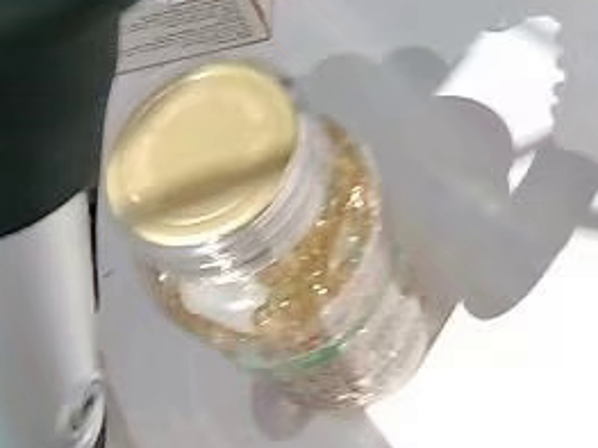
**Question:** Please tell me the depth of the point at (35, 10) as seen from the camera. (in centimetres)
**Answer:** Roughly 5.2 centimetres.

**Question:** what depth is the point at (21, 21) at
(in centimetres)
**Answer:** Roughly 5.2 centimetres.

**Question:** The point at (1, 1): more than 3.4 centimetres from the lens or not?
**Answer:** Yep.

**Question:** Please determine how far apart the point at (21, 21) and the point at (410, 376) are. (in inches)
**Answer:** Roughly 6.0 inches.

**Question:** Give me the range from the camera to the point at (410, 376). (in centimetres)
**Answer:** Roughly 18.7 centimetres.

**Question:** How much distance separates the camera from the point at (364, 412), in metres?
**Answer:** Roughly 0.187 metres.

